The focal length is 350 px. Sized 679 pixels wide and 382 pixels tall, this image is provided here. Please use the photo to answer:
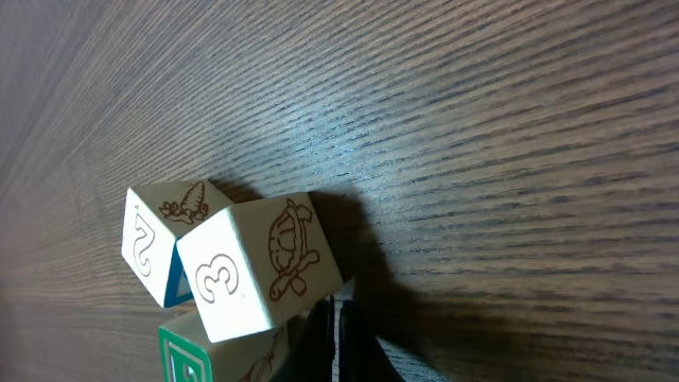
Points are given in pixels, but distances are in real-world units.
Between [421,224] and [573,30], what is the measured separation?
49mm

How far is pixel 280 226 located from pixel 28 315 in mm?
443

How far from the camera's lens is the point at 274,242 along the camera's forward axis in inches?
3.36

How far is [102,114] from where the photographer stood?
0.187 m

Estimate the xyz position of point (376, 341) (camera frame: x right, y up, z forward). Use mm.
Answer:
(8, -30, 69)

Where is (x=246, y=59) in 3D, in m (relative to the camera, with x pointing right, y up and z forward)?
(-0.029, 0.043, 0.113)

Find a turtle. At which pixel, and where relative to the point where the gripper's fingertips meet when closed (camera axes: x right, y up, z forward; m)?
(260,265), offset (-0.018, 0.017, -0.014)

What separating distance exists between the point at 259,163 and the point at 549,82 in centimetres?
8.4

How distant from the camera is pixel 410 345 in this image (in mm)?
90

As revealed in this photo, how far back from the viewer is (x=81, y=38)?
19.1cm

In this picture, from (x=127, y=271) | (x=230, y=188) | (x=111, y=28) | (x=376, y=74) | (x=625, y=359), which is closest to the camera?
(x=625, y=359)

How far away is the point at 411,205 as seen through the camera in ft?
0.278

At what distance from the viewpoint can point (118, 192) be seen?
0.188m

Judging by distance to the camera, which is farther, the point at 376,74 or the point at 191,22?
the point at 191,22

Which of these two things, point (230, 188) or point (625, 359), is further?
point (230, 188)

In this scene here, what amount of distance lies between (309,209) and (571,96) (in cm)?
6.7

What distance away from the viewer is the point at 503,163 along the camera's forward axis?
7.1cm

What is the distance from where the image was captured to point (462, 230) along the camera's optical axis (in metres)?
0.078

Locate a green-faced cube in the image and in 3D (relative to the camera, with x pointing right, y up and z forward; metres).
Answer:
[202,356], at (-0.038, -0.047, 0.096)
